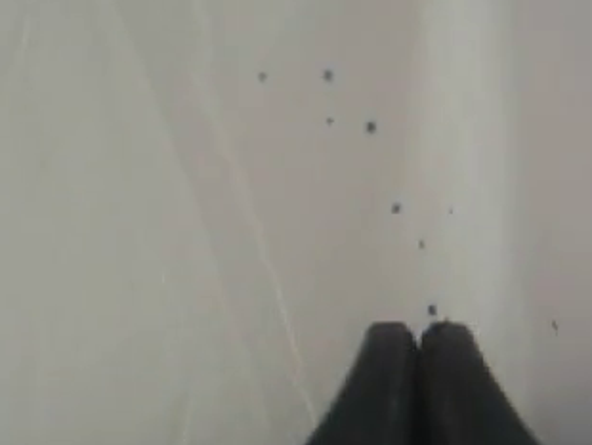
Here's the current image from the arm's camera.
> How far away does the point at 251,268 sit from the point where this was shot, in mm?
797
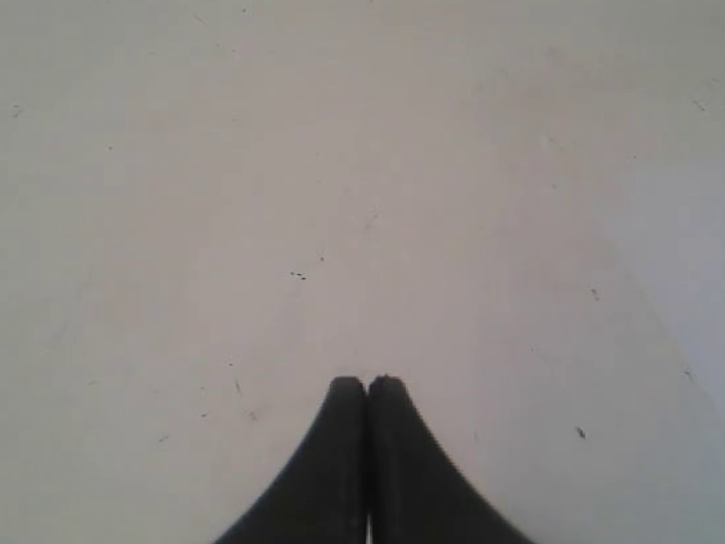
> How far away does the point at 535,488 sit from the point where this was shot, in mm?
236
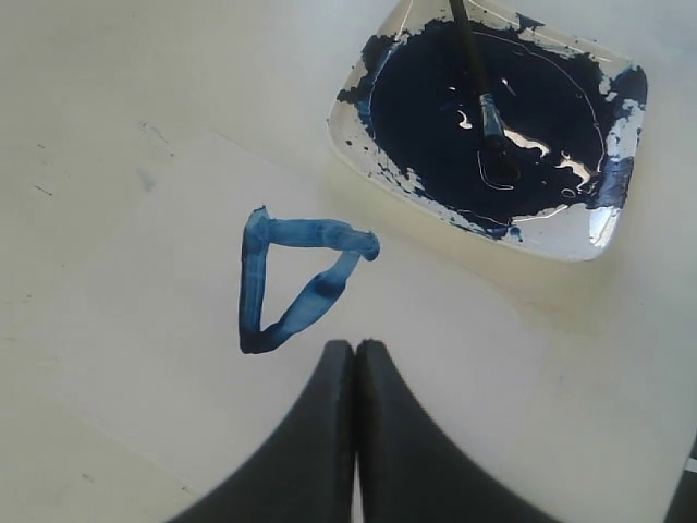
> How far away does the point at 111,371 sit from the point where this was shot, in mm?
330
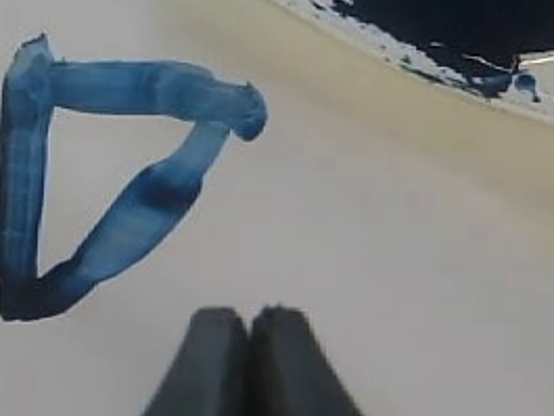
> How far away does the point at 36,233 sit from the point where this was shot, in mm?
356
